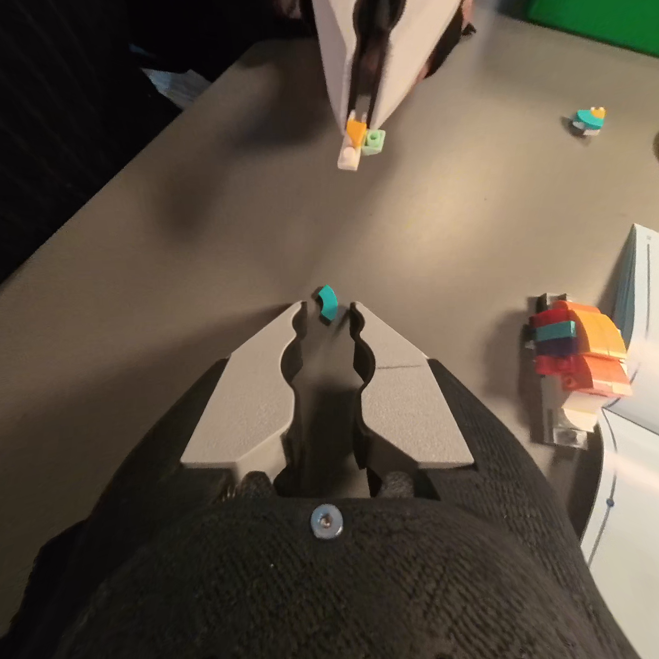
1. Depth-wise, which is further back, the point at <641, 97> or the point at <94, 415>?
The point at <641, 97>
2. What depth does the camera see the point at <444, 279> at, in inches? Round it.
6 inches
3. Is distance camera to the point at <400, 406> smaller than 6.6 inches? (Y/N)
Y
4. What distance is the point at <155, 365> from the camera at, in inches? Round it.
6 inches
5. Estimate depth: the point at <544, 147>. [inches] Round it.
8 inches
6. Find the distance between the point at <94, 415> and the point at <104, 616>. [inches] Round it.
5 inches
